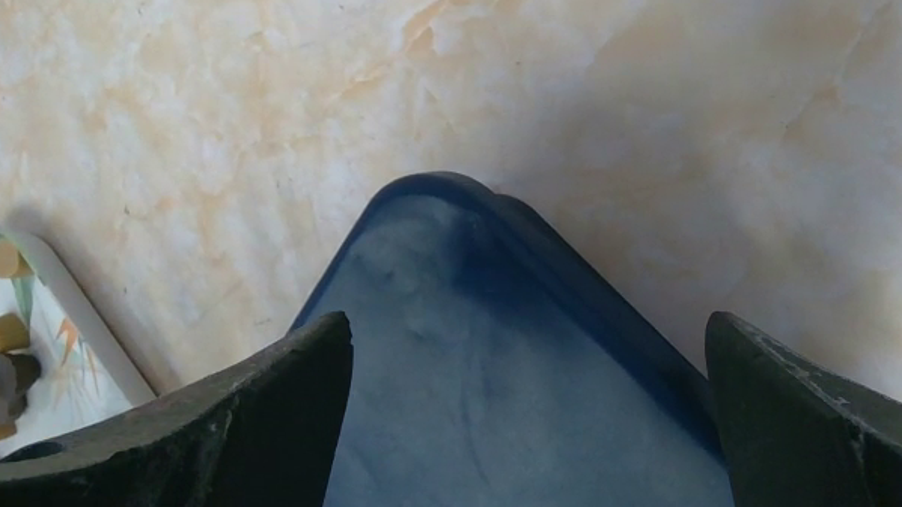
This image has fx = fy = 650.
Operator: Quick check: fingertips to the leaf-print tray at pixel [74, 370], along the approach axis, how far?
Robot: 4.1 in
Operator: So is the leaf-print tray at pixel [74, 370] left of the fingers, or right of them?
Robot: Left
